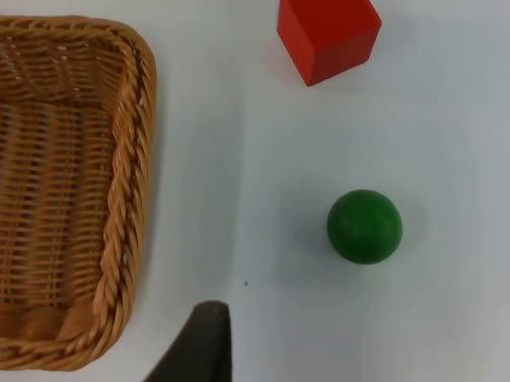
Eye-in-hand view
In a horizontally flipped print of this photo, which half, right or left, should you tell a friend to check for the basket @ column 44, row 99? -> right
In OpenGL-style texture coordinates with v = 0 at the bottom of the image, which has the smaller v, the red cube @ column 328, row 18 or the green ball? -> the green ball
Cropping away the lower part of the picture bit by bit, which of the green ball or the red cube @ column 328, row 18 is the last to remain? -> the red cube
